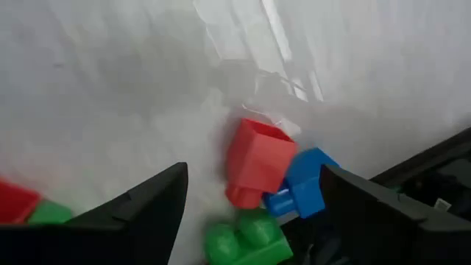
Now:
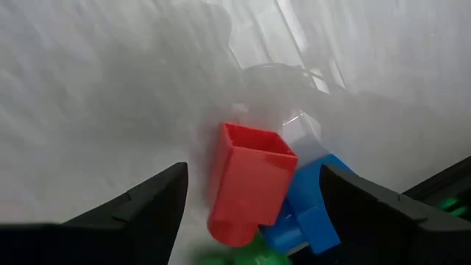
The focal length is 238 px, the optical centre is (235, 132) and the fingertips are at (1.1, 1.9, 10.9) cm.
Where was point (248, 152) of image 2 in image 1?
[265, 137]
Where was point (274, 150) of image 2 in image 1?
[281, 138]
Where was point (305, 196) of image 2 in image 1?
[299, 173]
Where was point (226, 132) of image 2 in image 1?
[246, 123]
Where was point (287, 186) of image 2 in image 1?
[287, 163]
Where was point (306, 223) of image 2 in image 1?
[298, 193]
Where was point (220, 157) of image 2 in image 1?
[237, 140]
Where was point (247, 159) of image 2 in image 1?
[265, 142]
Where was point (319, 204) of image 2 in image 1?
[311, 178]
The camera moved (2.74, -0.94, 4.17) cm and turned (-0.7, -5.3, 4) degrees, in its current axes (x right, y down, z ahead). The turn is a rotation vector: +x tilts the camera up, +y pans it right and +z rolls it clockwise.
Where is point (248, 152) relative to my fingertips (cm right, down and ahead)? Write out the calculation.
Match in image 1: (265, 137)
Lens distortion: small
With the camera's turn undone = (265, 137) rotated by (0.7, 5.3, -4) degrees = (288, 131)
Parallax in x = 288 − 248 = 40 px
Pixels from centre = 288 − 235 = 53 px
Depth = (focal length × move right − pixels from centre × move ahead) / parallax = (238 × 2.74 − 53 × 4.17) / 40 = (652.12 − 221.01) / 40 = 431.11 / 40 = 10.8 cm
Right of the camera = (x − centre x) × depth / focal length = (248 − 235) × 10.8 / 238 = 0.6 cm
Down from the camera = (y − centre y) × depth / focal length = (152 − 132) × 10.8 / 238 = 0.9 cm
Offset = (right, down, depth) − fingertips = (0.6, 0.9, 10.8) − (1.1, 1.9, 10.9) = (-0.5, -1.0, -0.1) cm
Between the fingers? yes
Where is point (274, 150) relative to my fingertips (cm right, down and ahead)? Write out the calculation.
Match in image 1: (281, 138)
Lens distortion: small
With the camera's turn undone = (281, 138) rotated by (0.7, 5.3, -4) degrees = (305, 131)
Parallax in x = 305 − 274 = 31 px
Pixels from centre = 305 − 235 = 70 px
Depth = (focal length × move right − pixels from centre × move ahead) / parallax = (238 × 2.74 − 70 × 4.17) / 31 = (652.12 − 291.9) / 31 = 360.22 / 31 = 11.6 cm
Right of the camera = (x − centre x) × depth / focal length = (274 − 235) × 11.6 / 238 = 1.9 cm
Down from the camera = (y − centre y) × depth / focal length = (150 − 132) × 11.6 / 238 = 0.9 cm
Offset = (right, down, depth) − fingertips = (1.9, 0.9, 11.6) − (1.1, 1.9, 10.9) = (0.8, -1.0, 0.7) cm
Between the fingers? maybe
